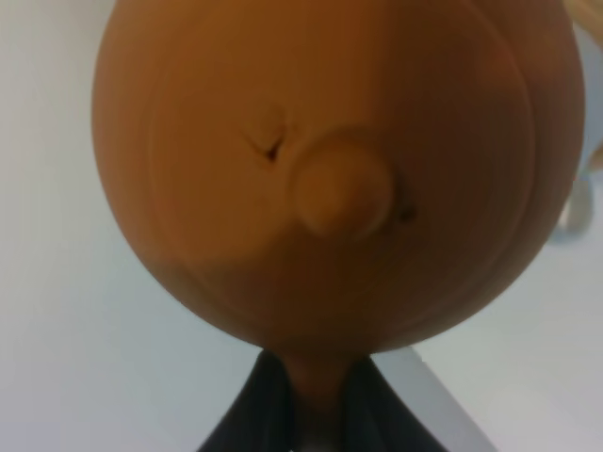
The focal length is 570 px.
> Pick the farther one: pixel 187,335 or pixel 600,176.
pixel 187,335
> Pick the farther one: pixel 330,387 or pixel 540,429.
pixel 540,429
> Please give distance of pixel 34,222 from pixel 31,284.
3.8 cm
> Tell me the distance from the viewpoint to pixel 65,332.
32.4 cm
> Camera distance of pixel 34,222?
30.0 cm
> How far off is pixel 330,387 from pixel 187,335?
23.5 cm
